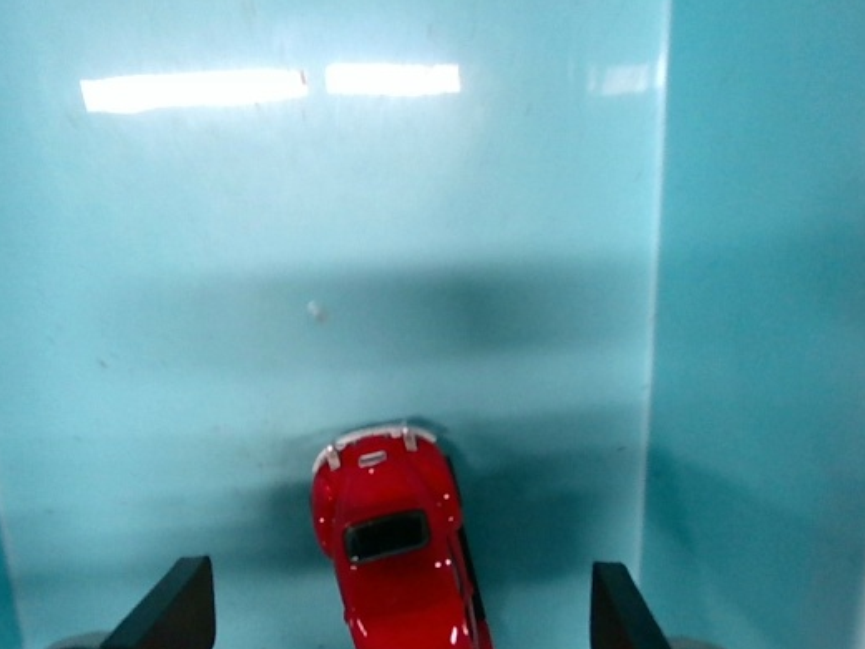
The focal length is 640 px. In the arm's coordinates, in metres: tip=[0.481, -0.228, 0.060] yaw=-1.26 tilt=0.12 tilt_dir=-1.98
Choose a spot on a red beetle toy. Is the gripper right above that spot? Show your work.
Red beetle toy: at (409, 624)
Spot straight below the gripper: (405, 536)
Error right in the image: about -0.001 m
Error up in the image: about -0.028 m
Image right, in the arm's axes = (cos(yaw), sin(yaw)) = (cos(-1.26), sin(-1.26)) = (0.306, -0.952)
Image up, in the arm's axes = (-sin(yaw), cos(yaw)) = (0.952, 0.306)
Move = error right * image right + error up * image up = -0.001 * (0.306, -0.952) + (-0.028) * (0.952, 0.306) = (-0.027, -0.008) m
Goal = tip + move = (0.481, -0.228) + (-0.027, -0.008) = (0.454, -0.236) m
Distance to move = sqrt((-0.027)^2 + (-0.008)^2) = 0.028 m
Lined up (within 0.02 m)? 0.028 >= 0.02, so no
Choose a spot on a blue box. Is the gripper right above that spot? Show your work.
Blue box: at (779, 278)
Spot straight below the gripper: (405, 536)
Error right in the image: about 0.091 m
Error up in the image: about 0.075 m
Image right, in the arm's axes = (cos(yaw), sin(yaw)) = (cos(-1.26), sin(-1.26)) = (0.306, -0.952)
Image up, in the arm's axes = (-sin(yaw), cos(yaw)) = (0.952, 0.306)
Move = error right * image right + error up * image up = 0.091 * (0.306, -0.952) + 0.075 * (0.952, 0.306) = (0.099, -0.064) m
Goal = tip + move = (0.481, -0.228) + (0.099, -0.064) = (0.580, -0.292) m
Distance to move = sqrt(0.099^2 + (-0.064)^2) = 0.118 m
Lined up (within 0.02 m)? 0.118 >= 0.02, so no
